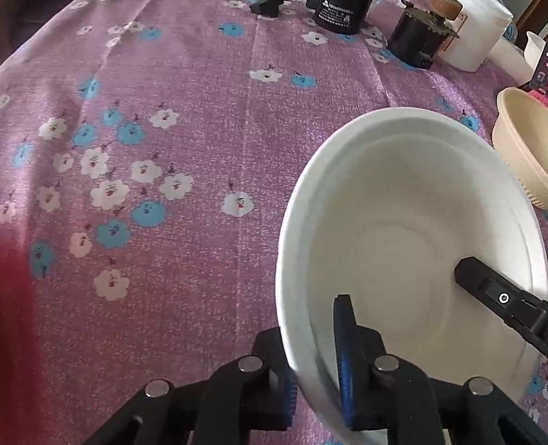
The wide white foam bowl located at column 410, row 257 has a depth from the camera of 15 cm.
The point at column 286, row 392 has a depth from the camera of 7 cm.
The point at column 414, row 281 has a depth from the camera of 15 cm.
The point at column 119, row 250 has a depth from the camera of 16 cm.
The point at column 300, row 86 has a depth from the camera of 23 cm.
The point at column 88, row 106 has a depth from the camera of 20 cm.
